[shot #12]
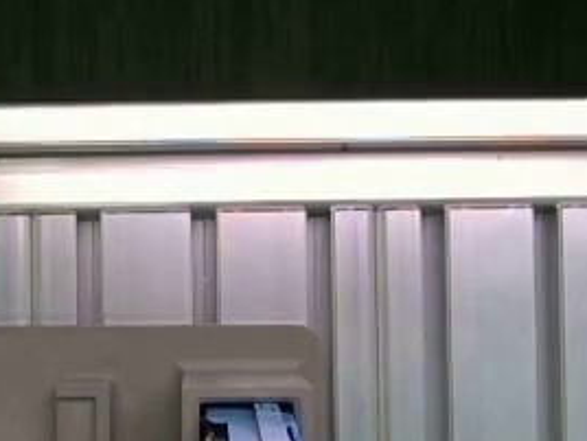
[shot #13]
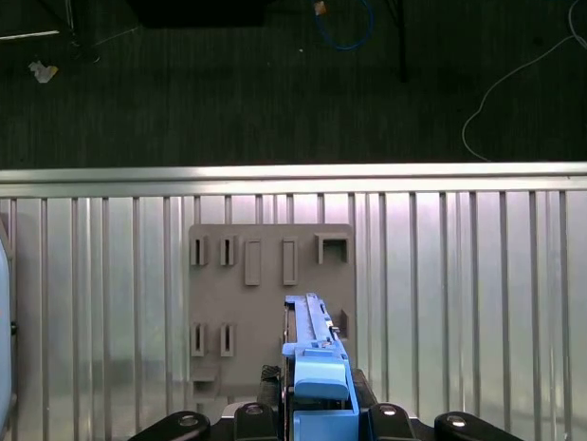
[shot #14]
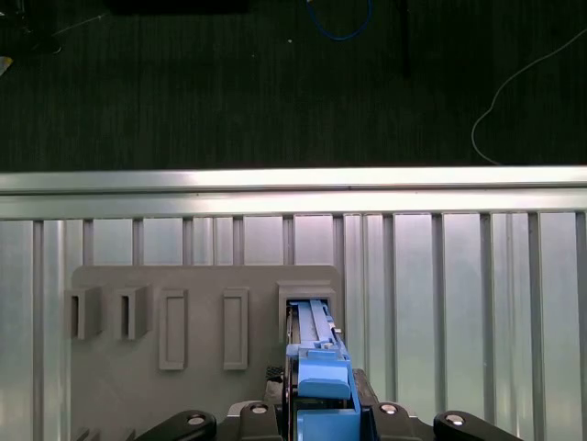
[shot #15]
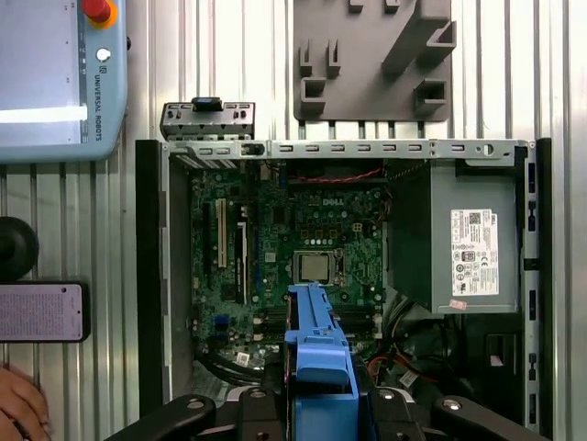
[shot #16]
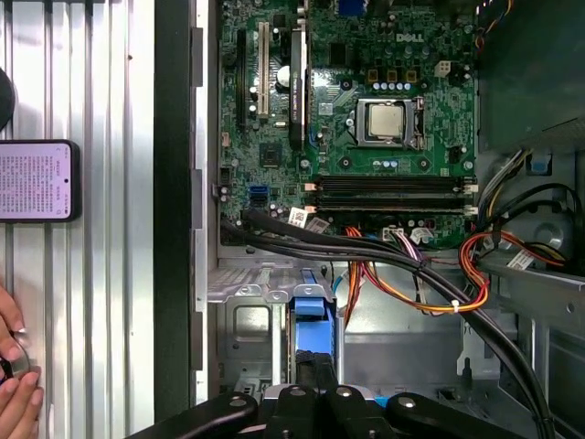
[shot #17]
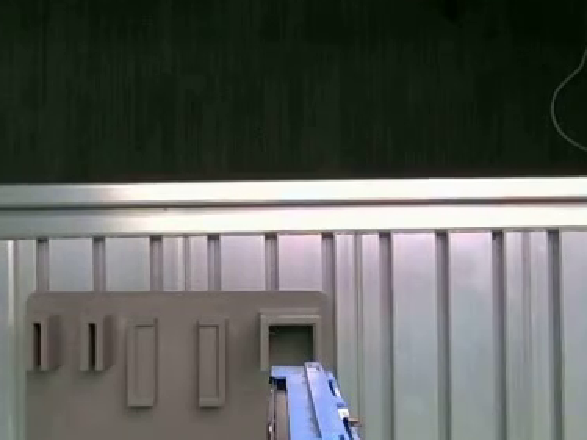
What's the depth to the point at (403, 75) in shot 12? 112.8 centimeters
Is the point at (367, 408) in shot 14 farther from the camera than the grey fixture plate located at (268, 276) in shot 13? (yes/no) No
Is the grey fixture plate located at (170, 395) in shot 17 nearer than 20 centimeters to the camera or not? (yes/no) No
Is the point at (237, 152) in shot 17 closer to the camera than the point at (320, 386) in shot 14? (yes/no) No
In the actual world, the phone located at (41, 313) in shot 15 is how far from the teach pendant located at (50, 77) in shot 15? 29.7 centimeters
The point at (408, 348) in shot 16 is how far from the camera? 36.1 centimeters
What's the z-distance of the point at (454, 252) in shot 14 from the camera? 29.1 centimeters
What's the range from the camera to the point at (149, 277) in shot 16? 35.9 centimeters
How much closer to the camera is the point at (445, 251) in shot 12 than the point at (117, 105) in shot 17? 95.2 centimeters
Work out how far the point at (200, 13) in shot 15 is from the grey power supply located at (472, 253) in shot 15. 44.3 centimeters
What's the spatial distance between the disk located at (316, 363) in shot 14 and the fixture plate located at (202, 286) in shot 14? 16.5 centimeters
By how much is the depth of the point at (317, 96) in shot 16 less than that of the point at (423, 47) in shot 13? 98.9 centimeters
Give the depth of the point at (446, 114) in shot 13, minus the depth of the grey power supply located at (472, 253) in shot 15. 100.5 centimeters
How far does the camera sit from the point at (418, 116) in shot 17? 128.2 centimeters
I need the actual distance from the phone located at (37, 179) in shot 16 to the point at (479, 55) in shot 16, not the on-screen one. 44.3 centimeters
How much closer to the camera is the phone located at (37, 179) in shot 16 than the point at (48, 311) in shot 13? 13.1 centimeters
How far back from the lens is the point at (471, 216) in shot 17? 43.8 centimeters
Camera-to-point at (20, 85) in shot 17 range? 125.1 centimeters
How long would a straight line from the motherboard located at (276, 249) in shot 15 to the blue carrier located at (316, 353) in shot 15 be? 34.2 centimeters
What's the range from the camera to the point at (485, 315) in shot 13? 48.8 centimeters
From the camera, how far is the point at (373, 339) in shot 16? 36.0 centimeters
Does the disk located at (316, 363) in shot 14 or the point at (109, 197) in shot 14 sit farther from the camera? The point at (109, 197) in shot 14
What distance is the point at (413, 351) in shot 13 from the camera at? 48.5 centimeters
